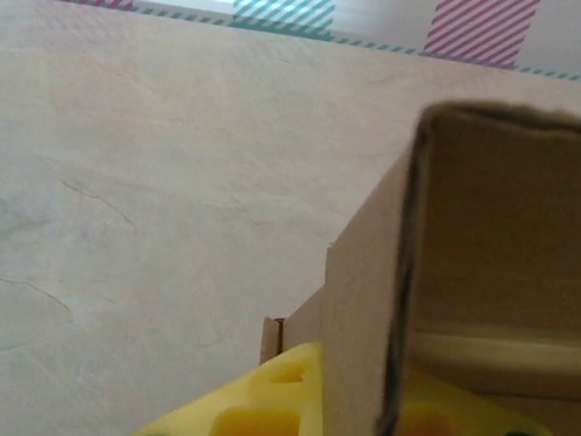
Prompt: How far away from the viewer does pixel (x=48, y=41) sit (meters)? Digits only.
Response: 0.391

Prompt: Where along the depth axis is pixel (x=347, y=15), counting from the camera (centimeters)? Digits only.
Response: 45.9

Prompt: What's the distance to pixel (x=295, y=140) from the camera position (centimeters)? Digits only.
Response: 34.4

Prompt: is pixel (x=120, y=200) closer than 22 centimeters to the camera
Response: No

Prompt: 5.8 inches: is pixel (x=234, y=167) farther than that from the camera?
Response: Yes

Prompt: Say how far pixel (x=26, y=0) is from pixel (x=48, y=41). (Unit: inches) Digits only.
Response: 2.7

